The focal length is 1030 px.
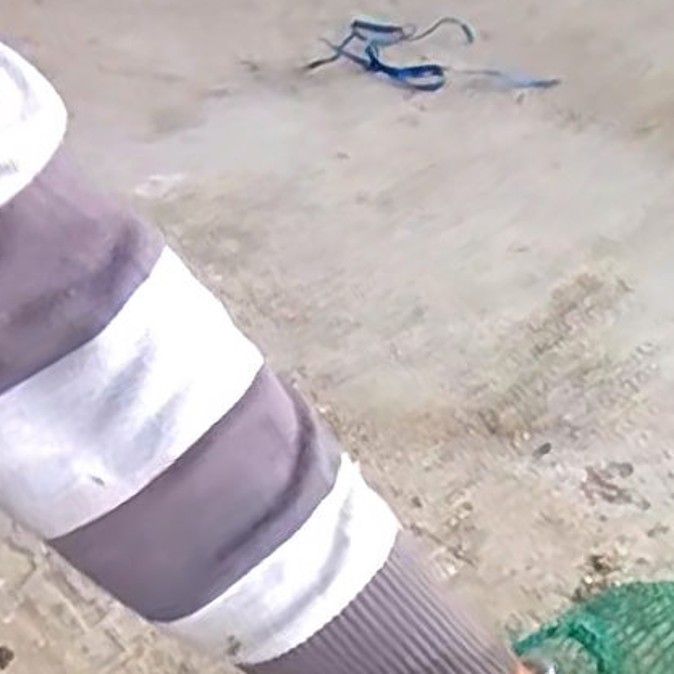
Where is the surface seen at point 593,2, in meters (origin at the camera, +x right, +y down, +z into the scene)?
(0.394, -0.514, 1.586)

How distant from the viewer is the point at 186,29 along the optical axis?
1.452m

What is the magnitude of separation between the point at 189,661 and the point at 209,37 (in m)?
1.046

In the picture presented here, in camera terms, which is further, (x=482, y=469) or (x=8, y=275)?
(x=482, y=469)

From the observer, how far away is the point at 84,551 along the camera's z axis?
0.989 feet

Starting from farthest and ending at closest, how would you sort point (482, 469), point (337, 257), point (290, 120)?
1. point (290, 120)
2. point (337, 257)
3. point (482, 469)

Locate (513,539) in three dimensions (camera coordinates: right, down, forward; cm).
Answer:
(11.3, 13.0, 66.6)

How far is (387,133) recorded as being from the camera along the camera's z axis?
3.793 ft

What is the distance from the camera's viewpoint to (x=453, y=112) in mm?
1211

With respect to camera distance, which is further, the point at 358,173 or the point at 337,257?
the point at 358,173

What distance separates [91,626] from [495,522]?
26.7 centimetres

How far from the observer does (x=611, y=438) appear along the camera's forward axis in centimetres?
76.2

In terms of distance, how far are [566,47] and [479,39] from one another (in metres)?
0.139

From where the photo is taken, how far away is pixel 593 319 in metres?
0.882

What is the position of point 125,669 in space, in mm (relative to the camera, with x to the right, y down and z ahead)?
(-113, 177, 545)

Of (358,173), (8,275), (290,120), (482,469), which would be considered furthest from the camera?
(290,120)

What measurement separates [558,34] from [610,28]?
87 millimetres

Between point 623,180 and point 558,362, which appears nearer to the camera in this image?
point 558,362

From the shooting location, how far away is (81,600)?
1.909 feet

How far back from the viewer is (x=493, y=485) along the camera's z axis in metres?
0.703

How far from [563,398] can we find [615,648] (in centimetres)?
28.4

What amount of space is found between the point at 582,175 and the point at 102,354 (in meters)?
0.889

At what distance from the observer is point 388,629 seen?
1.085ft
